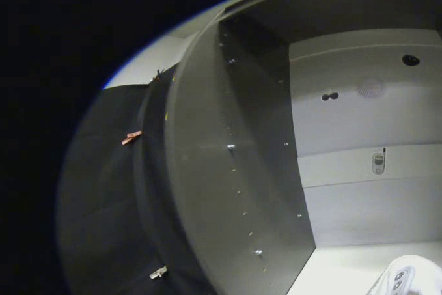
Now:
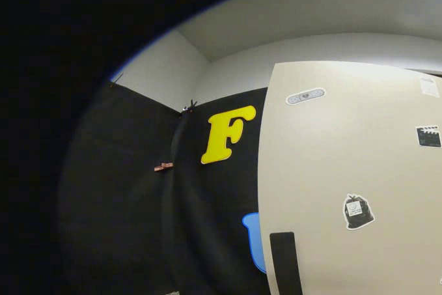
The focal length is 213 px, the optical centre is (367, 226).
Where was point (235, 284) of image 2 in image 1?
hidden
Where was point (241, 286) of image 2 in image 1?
hidden
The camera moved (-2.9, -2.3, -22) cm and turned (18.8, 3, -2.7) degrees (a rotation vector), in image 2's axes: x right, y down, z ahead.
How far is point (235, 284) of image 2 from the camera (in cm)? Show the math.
Match in image 1: hidden, so can't triangulate
Depth ≈ 71.9 cm
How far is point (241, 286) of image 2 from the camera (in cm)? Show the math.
Match in image 1: hidden, so can't triangulate
Depth ≈ 72.3 cm
